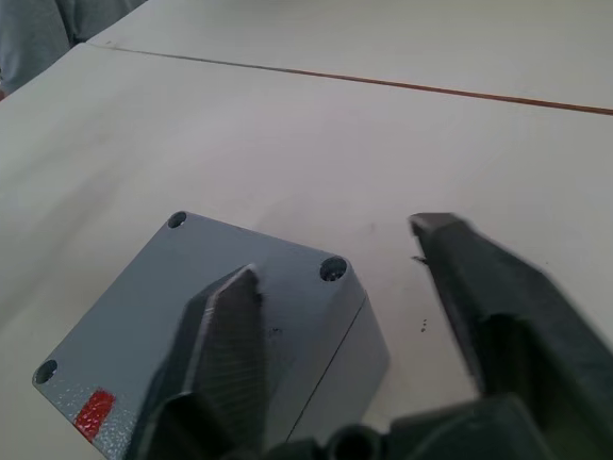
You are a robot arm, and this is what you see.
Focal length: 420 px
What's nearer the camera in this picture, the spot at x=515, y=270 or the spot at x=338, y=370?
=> The spot at x=515, y=270
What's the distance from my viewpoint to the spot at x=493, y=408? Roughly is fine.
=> About 6 centimeters
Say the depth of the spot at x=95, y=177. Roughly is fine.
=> About 30 centimeters
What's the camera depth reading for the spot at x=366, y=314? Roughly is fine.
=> About 12 centimeters
